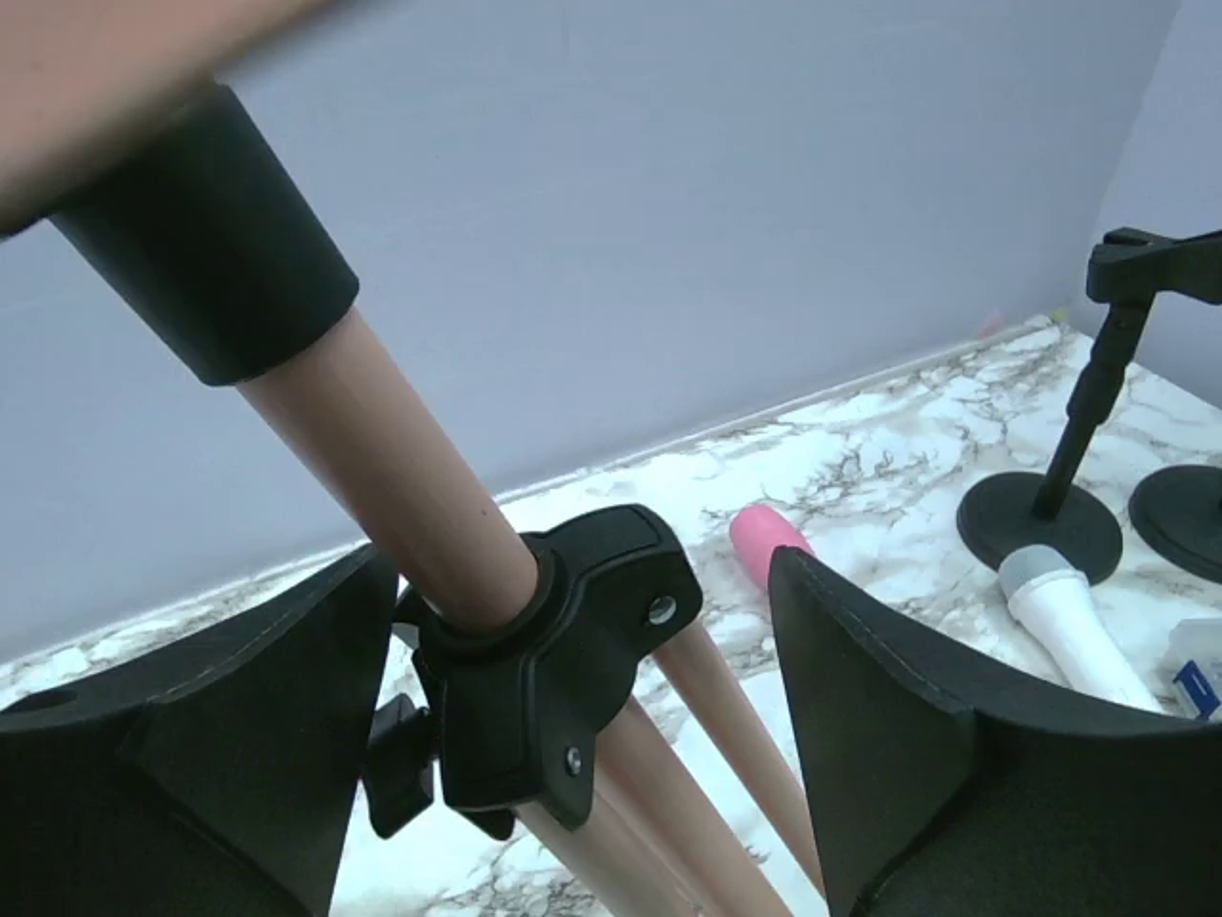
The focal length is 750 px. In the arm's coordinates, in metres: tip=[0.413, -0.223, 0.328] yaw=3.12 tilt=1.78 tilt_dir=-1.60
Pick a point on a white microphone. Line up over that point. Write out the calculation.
White microphone: pixel (1051, 600)
Spot straight below the gripper: (583, 566)
Offset right in the image ≈ 0.262 m
Offset up in the image ≈ 0.205 m (measured parallel to the ground, though from here the point appears below the landing spot)
Image right, in the arm's axes = (cos(yaw), sin(yaw)) = (cos(3.12), sin(3.12)) = (-1.000, 0.022)
Image up, in the arm's axes = (-sin(yaw), cos(yaw)) = (-0.022, -1.000)
Move = offset right · image right + offset up · image up = 0.262 · (-1.000, 0.022) + 0.205 · (-0.022, -1.000) = (-0.267, -0.199) m
Goal = tip + move = (0.413, -0.223) + (-0.267, -0.199) = (0.146, -0.422) m
Distance to move = √((-0.267)² + (-0.199)²) = 0.333 m
Lined up already (within 0.02 m)? 0.333 ≥ 0.02, so no
